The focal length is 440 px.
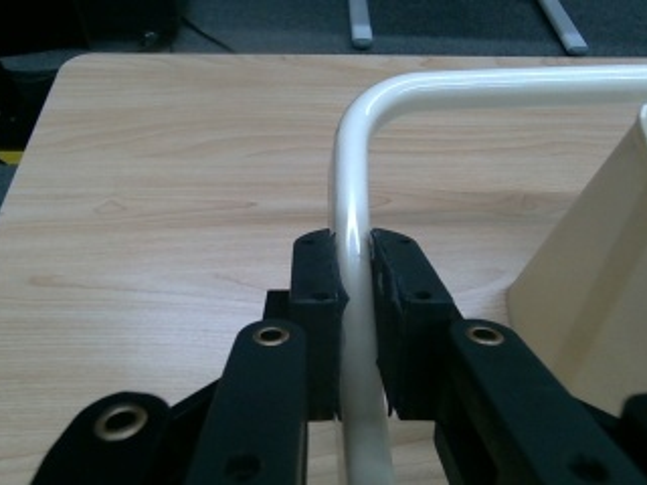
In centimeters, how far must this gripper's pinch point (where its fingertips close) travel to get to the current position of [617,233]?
13.7

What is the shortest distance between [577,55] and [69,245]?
1.742 m

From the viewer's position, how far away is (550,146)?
36.6cm

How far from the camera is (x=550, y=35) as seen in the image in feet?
5.215

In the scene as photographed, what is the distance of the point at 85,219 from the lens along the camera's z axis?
0.974ft

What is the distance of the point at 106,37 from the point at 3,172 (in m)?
0.527

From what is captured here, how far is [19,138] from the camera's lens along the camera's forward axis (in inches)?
43.35

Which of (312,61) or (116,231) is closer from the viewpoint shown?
(116,231)

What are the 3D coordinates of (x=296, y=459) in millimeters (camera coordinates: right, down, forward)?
(-3, 25, 50)

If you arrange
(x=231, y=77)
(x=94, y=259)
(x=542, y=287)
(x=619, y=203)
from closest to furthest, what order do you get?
(x=619, y=203)
(x=542, y=287)
(x=94, y=259)
(x=231, y=77)

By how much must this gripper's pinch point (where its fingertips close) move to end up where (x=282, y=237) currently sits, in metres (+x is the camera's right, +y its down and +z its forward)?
(-0.034, -0.011, 0.186)

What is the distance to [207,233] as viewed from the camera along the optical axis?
298 mm

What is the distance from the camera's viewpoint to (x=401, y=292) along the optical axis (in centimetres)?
8.0

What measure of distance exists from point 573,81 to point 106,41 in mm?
1477

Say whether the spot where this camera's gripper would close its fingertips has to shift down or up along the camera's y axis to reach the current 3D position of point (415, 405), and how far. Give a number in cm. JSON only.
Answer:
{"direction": "down", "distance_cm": 2.2}

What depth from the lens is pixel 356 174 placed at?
11.3 cm

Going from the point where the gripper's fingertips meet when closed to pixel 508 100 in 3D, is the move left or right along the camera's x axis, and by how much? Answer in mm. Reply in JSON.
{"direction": "right", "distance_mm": 53}

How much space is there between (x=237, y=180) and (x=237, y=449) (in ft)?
0.944

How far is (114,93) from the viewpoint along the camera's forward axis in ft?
1.199

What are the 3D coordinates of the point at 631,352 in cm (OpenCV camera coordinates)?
(12.0, 4.3, 17.5)

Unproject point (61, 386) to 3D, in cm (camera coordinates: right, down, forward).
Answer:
(-14.6, 8.1, 23.8)

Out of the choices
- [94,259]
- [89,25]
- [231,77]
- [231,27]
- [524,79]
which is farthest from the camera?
[231,27]

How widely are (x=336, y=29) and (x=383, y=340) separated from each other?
5.320 feet

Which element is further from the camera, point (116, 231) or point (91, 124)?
point (91, 124)

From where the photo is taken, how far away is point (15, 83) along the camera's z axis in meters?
1.156

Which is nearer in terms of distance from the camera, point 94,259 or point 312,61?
point 94,259

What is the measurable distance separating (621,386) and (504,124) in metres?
0.254
